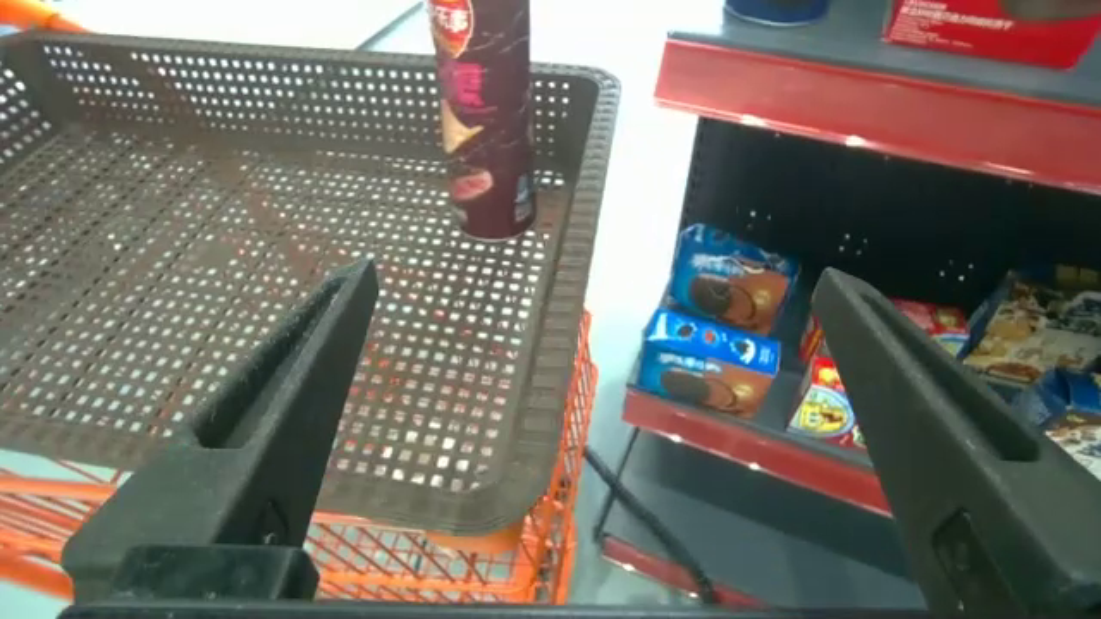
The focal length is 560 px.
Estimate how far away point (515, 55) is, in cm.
30.7
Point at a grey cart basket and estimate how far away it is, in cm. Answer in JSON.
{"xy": [172, 258], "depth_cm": 40.5}
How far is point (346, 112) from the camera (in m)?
0.47
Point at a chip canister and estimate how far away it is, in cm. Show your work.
Position in the image: (485, 119)
Endpoints: (443, 120), (529, 117)
Apparent span = sqrt((529 - 443)**2 + (120 - 117)**2) = 86 px
Actual span ~ 5.2 cm
Depth = focal length * actual span / apparent span = 560 * 5.2 / 86 = 33.9 cm
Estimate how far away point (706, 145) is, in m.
0.66
